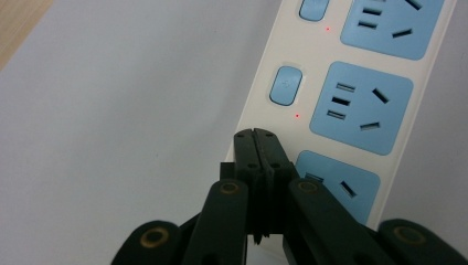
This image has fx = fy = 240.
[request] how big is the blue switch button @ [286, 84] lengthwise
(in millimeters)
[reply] roughly 19 millimeters
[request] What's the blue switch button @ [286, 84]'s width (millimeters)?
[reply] roughly 12 millimeters
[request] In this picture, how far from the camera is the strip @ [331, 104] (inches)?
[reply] roughly 4.2 inches
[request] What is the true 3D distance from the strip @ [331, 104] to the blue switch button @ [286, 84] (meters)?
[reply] roughly 0.022 meters
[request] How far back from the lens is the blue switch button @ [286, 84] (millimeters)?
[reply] roughly 111 millimeters
